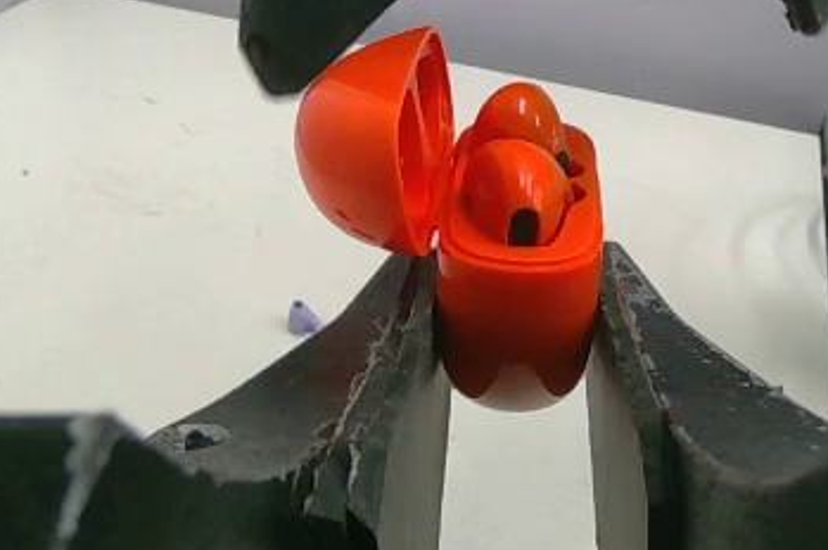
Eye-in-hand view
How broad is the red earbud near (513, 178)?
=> 1.3 cm
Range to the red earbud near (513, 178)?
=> 11.1 cm
